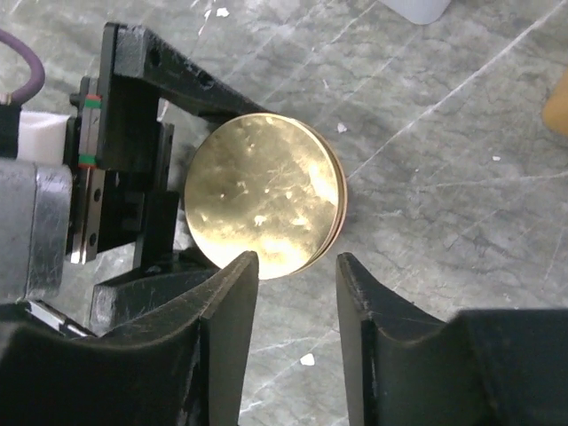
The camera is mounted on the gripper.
**Question:** If the jaws kept going straight ahead, would they pass within 40 mm of the round gold lid at (x=264, y=191)? Yes or no?
**Answer:** Yes

**Question:** What's the remaining forward stroke to the round gold lid at (x=264, y=191)? (in mm)
**Answer:** 48

